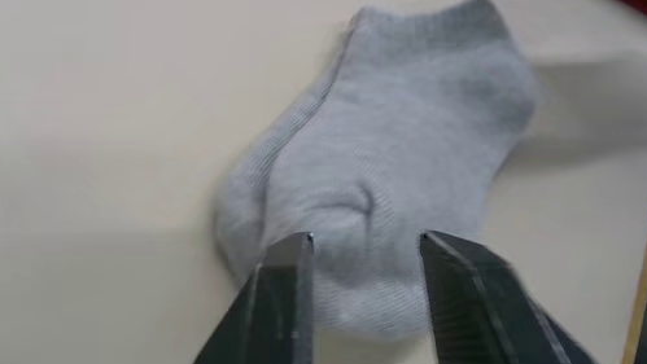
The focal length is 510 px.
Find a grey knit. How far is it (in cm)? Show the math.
Location: (376, 135)
Edge pixels: (294, 104), (484, 201)
Apparent span = √((484 - 294)² + (201 - 104)²) = 213 px
True span ≈ 7.8 cm
Depth = focal length × true span / apparent span = 510 × 7.8 / 213 = 18.7 cm
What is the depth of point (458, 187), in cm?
18.4
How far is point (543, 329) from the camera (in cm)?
6.5
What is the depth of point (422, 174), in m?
0.18
